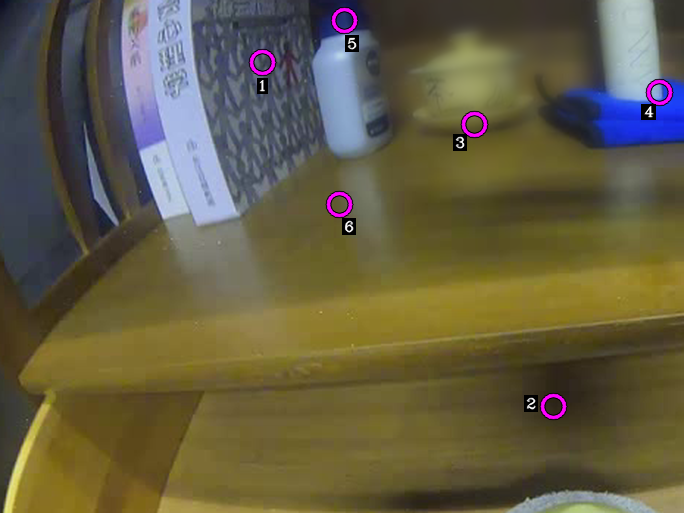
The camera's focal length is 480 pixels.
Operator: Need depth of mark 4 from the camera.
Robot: 28.2 centimeters, roughly.
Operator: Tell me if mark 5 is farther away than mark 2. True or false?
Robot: True.
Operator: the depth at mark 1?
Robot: Somewhere near 31.0 centimeters.
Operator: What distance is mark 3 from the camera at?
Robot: Around 30.9 centimeters.
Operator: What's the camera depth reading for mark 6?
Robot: It's roughly 25.3 centimeters from the lens.
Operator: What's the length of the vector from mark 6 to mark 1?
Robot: Straight line: 15.0 centimeters.
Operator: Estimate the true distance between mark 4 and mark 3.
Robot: That's roughly 14.1 centimeters.
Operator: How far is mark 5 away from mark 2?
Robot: 30.2 centimeters or so.
